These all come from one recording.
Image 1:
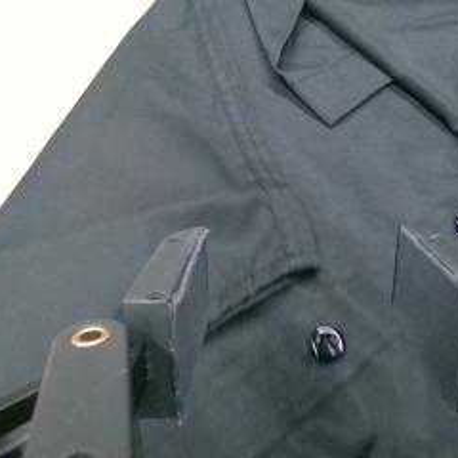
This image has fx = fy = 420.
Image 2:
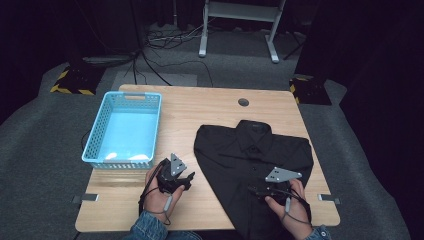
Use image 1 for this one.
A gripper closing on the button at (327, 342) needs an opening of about 0.011 meters.
